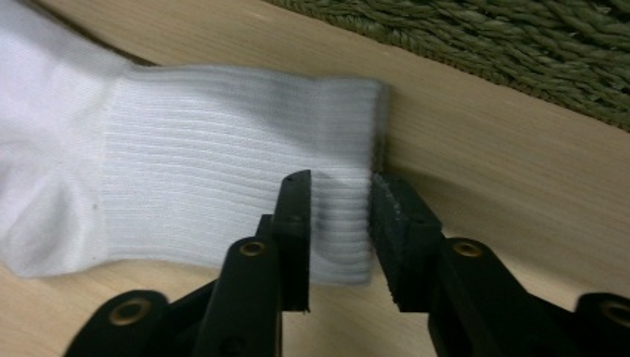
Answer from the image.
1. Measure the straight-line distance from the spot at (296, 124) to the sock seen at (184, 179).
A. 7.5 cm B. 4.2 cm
B.
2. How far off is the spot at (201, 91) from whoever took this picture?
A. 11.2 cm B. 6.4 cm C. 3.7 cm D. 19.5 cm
A.
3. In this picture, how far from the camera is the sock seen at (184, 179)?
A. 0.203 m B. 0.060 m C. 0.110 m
C.
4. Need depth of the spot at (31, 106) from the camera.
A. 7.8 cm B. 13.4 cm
B.
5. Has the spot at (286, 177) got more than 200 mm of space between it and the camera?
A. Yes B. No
B.
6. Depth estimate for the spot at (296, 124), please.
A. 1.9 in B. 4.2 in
B.
